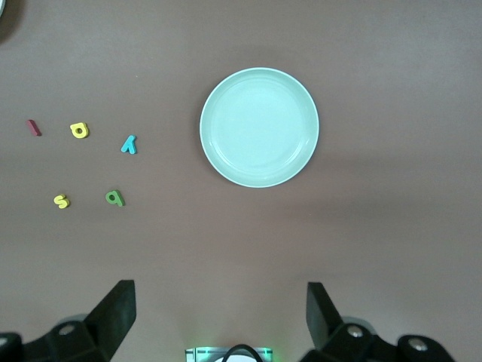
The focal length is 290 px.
The lateral and vertical move bringing the gripper in line with the blue plate @ (260, 126) is 4 cm right and 12 cm up.
From the viewpoint of this photo, the blue plate @ (260, 126) is 50 cm away.
